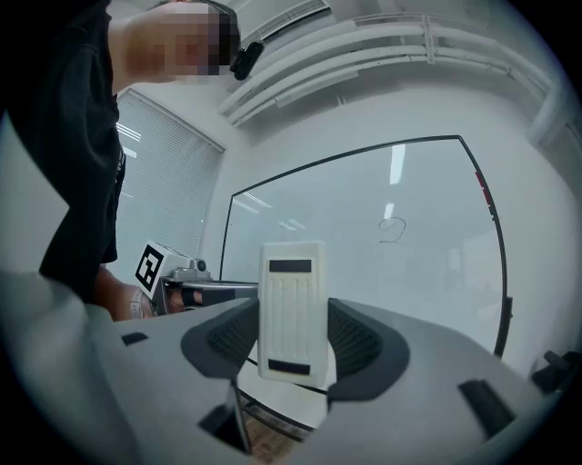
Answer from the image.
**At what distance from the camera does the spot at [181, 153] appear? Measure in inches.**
33.6

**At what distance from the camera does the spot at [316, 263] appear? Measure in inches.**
3.9

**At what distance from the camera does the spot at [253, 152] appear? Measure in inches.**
57.1

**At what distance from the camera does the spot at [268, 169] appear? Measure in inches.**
47.4

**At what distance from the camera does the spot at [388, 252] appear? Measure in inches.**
13.7

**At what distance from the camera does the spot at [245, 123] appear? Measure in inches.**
55.4

